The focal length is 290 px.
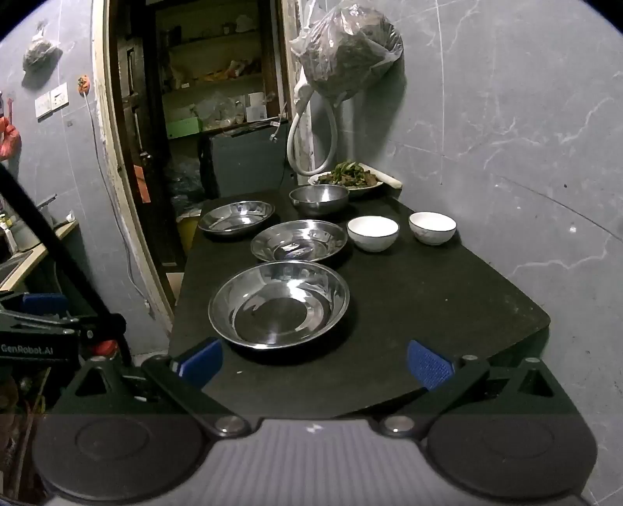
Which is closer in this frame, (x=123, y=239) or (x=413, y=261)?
(x=413, y=261)

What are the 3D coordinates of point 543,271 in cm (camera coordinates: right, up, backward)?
(31.7, -0.2, -31.1)

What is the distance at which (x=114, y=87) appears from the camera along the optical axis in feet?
2.411

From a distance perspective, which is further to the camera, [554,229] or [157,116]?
[157,116]

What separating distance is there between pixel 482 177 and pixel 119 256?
125.6 cm

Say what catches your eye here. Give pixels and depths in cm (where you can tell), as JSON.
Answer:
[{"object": "large round stainless-steel basin", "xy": [278, 304], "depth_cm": 36.6}, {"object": "white hose", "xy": [308, 132], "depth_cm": 99.3}, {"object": "shallower round steel plate", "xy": [299, 240], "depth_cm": 51.8}, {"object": "black matte counter", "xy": [448, 296], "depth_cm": 36.1}, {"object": "grey marbled wall", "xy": [506, 117], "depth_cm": 30.4}, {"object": "small deep steel bowl", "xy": [319, 199]}]

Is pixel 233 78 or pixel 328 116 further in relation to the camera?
pixel 233 78

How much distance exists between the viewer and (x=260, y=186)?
4.618 ft

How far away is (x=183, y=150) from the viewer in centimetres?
193.0

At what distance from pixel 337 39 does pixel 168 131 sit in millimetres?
1847

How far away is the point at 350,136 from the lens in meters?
0.877

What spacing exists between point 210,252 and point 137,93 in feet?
5.138

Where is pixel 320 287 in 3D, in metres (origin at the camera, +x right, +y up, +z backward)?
(0.005, -0.023, -0.372)

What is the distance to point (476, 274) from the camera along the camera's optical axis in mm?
398

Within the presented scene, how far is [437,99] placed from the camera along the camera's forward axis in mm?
436

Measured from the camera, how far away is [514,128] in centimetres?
29.8

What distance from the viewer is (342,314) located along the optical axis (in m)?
0.306

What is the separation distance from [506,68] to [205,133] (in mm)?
2129
